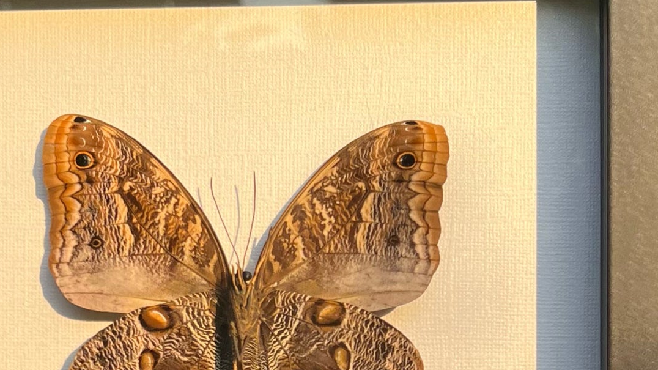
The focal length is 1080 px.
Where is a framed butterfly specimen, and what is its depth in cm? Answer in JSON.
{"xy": [244, 320], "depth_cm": 34.8}
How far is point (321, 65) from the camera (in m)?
0.35
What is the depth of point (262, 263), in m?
0.35
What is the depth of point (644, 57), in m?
0.34
